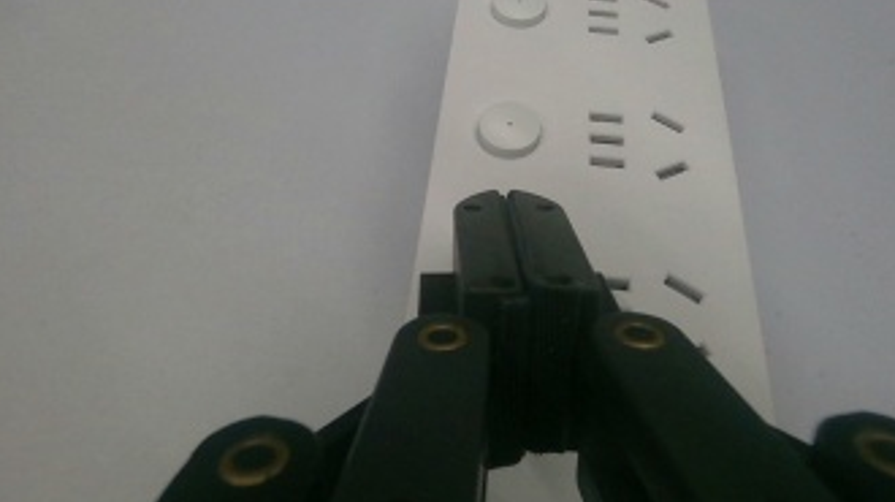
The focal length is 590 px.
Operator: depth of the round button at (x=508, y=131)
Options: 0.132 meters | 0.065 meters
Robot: 0.132 meters
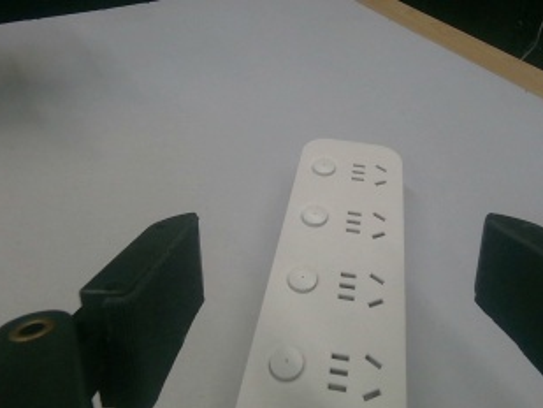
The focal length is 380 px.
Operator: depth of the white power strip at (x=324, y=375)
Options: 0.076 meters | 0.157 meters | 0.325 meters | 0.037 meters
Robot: 0.157 meters
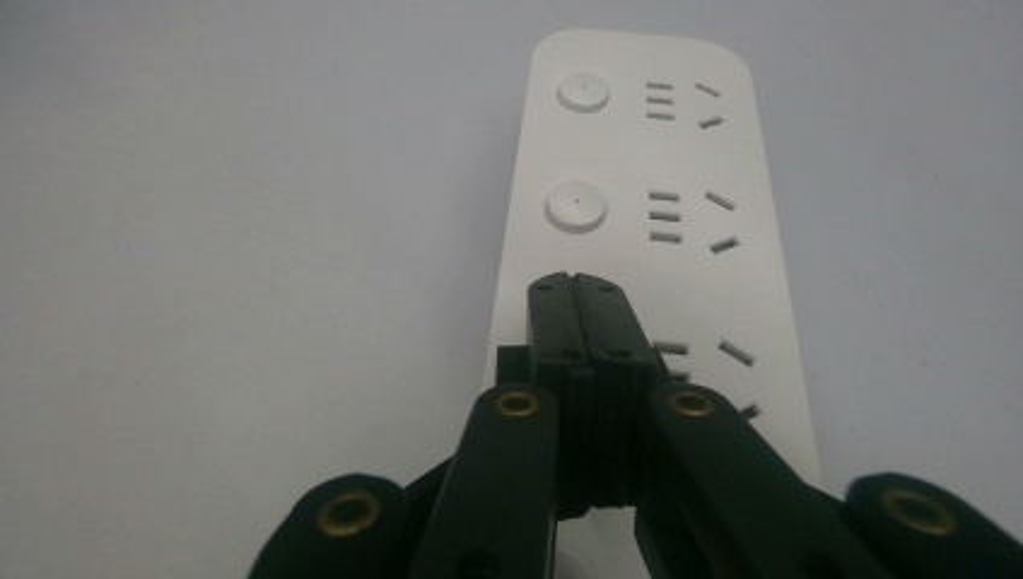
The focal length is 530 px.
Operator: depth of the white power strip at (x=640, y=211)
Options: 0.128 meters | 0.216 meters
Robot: 0.128 meters
